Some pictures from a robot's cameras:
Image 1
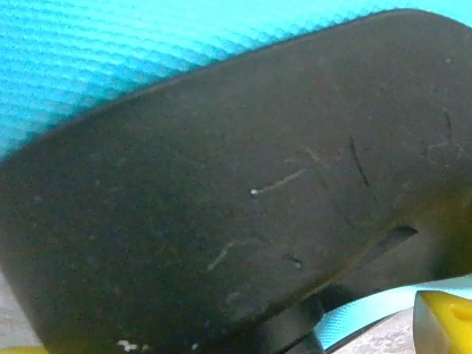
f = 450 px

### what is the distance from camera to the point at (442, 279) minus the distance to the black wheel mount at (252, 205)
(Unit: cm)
The point at (442, 279) is 3.3 centimetres farther back.

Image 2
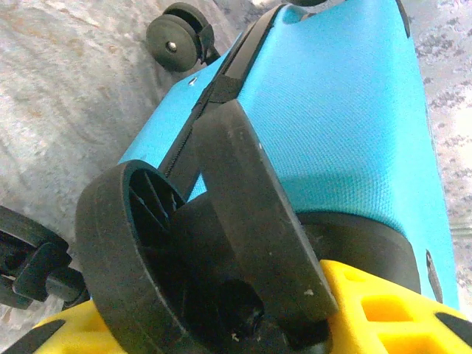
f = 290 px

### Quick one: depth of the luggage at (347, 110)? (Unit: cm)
Its depth is about 12.2 centimetres.

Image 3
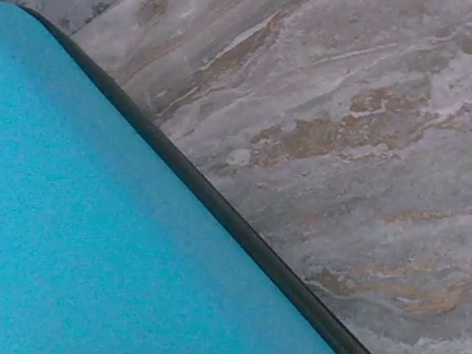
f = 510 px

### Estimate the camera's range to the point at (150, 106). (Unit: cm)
Roughly 39.5 centimetres from the viewpoint.

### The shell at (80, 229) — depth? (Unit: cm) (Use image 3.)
Maybe 12.7 centimetres.

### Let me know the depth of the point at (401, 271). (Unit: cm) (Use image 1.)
Around 8.1 centimetres.

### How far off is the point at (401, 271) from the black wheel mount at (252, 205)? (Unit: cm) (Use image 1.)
Around 4.2 centimetres.

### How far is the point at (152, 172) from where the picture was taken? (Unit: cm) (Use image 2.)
Its depth is about 8.2 centimetres.

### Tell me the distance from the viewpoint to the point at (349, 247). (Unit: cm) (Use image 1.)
5.7 centimetres from the camera.

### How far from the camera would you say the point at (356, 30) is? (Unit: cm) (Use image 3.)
That's 34.5 centimetres.

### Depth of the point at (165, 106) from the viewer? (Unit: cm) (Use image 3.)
Its depth is about 38.9 centimetres.

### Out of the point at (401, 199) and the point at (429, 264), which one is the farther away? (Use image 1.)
The point at (429, 264).

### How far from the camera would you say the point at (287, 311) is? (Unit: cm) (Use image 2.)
5.7 centimetres.

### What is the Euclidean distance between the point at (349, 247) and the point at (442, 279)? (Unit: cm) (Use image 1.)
About 4.2 centimetres.

